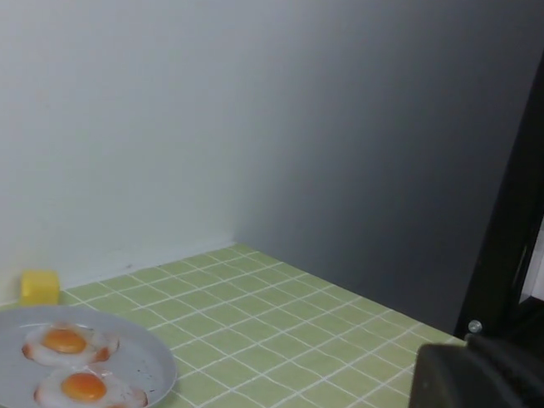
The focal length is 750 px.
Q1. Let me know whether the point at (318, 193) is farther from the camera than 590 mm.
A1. yes

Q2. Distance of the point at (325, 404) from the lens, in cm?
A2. 73.3 cm

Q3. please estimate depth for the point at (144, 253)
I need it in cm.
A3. 89.8 cm

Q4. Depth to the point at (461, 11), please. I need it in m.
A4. 1.397 m

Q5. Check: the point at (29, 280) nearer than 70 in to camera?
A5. yes

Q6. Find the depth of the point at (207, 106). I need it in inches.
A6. 35.8 in

